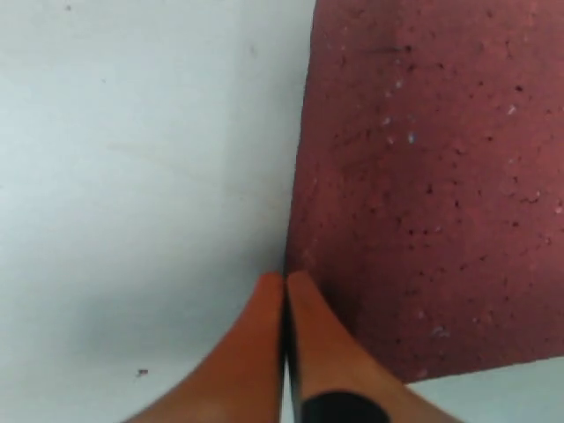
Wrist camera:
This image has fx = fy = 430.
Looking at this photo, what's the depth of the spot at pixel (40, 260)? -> 12.3 cm.
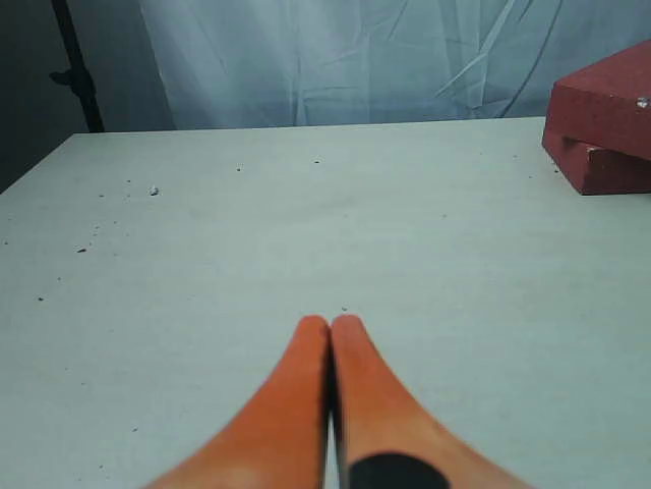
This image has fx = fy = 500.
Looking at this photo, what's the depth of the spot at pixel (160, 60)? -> 69.0 cm.
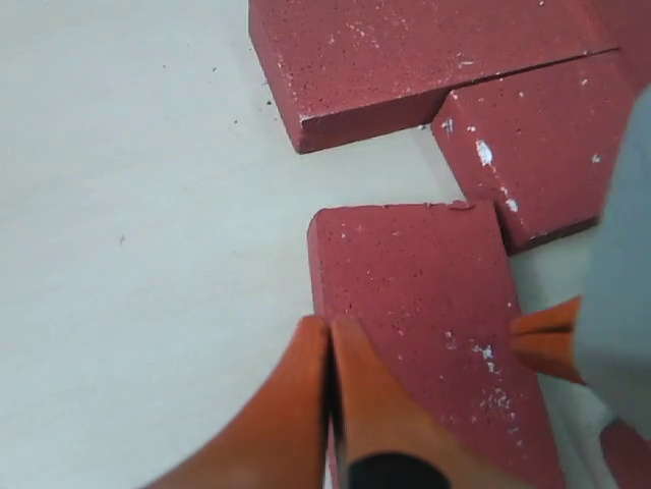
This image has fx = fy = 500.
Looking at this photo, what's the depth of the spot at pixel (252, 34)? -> 39.2 cm.
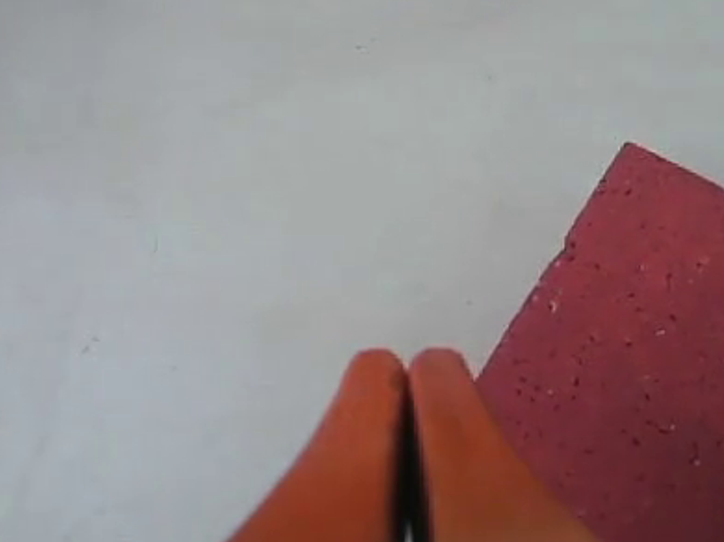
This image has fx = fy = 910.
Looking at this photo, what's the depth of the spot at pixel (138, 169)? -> 32.5 cm.
